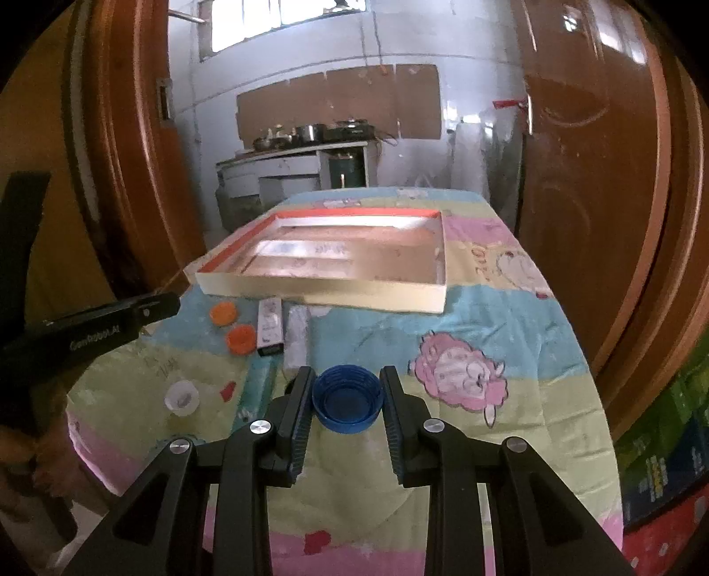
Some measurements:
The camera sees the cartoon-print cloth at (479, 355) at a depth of 20.5 cm.
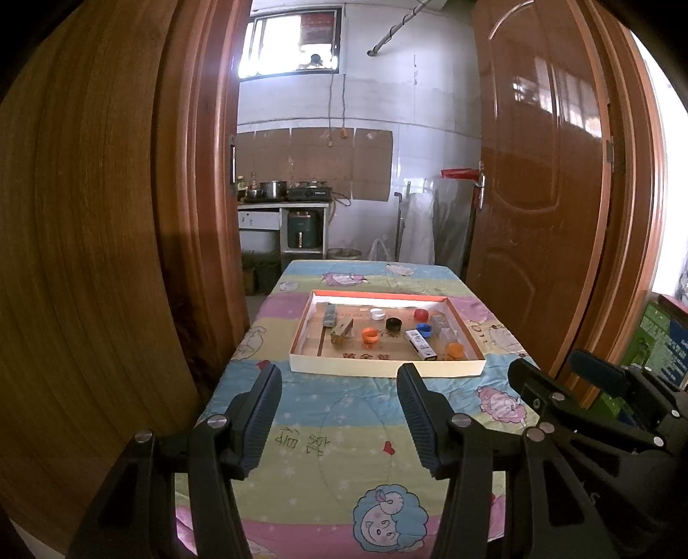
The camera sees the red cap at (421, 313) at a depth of 52.6 cm.
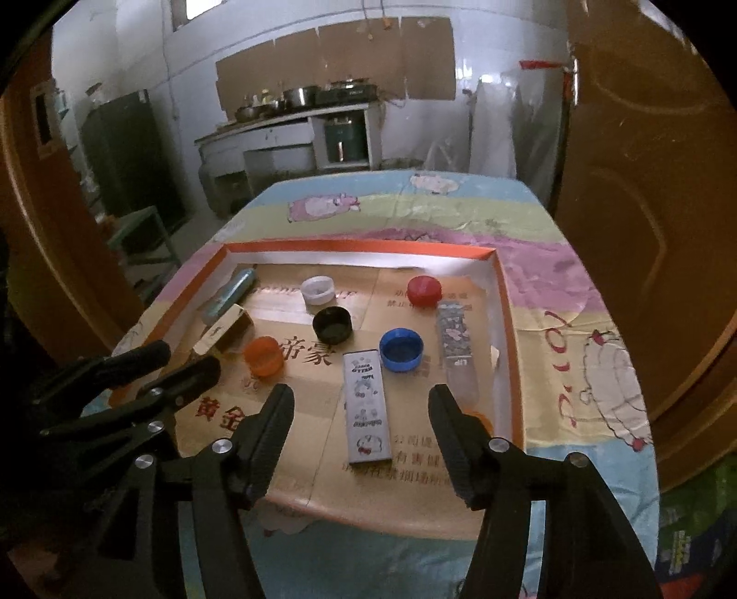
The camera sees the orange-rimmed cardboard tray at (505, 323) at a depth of 19.1 cm.
